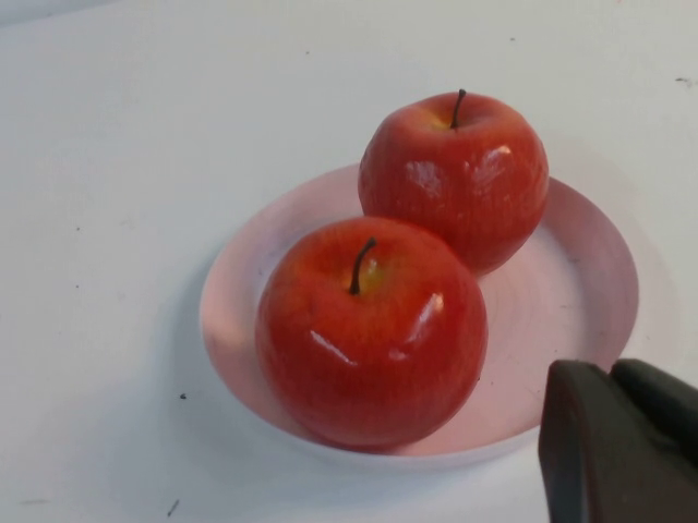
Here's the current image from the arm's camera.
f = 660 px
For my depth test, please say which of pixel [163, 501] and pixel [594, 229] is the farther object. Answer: Pixel [594, 229]
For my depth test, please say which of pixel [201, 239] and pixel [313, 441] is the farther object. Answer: Pixel [201, 239]
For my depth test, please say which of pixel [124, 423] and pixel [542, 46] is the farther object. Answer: Pixel [542, 46]
